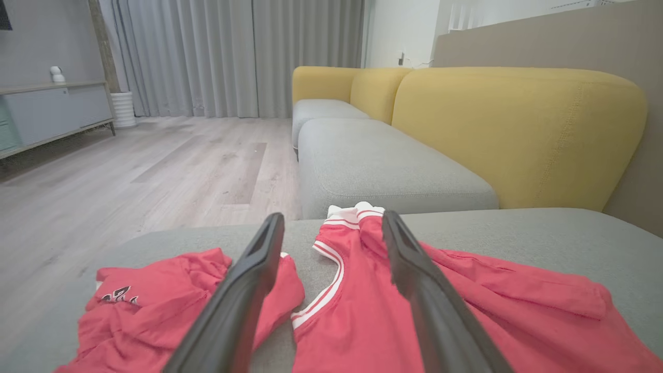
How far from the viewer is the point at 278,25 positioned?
3.177 meters

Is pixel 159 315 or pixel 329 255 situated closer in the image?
pixel 159 315

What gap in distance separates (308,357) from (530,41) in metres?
1.405

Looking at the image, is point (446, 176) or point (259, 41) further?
point (259, 41)

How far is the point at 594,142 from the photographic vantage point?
2.040 ft

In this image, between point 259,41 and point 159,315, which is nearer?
point 159,315

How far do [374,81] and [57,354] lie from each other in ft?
6.978

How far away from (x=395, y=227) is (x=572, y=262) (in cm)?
44.9

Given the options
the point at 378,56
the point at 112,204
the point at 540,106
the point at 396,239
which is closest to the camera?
the point at 396,239

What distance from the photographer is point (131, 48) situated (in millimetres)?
3004

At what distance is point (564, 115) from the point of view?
618 millimetres

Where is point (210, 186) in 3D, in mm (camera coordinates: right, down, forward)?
(-700, -67, 1461)

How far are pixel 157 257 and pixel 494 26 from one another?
1.638 metres

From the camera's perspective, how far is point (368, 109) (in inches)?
81.89

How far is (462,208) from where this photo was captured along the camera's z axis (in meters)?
0.719

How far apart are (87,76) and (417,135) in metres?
3.330

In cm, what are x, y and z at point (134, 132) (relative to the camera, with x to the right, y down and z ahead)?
(-203.9, -67.8, 255.7)

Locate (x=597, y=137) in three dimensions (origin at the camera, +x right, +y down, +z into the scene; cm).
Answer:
(68.5, -15.6, 61.6)

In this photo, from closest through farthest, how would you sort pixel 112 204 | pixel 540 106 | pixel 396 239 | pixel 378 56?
pixel 396 239
pixel 540 106
pixel 112 204
pixel 378 56

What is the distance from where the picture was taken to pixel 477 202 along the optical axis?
729 mm

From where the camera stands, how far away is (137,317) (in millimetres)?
224

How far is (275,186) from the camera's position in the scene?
150.6 centimetres

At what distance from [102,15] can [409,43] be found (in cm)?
302.3
